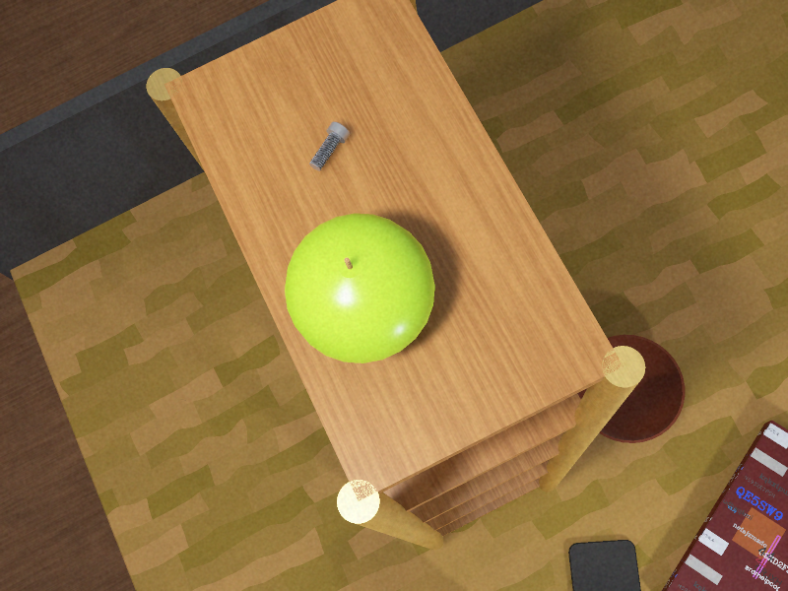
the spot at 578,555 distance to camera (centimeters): 108
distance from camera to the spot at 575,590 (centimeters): 107
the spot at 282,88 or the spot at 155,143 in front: spot at 282,88
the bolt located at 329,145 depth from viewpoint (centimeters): 52
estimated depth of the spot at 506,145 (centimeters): 124
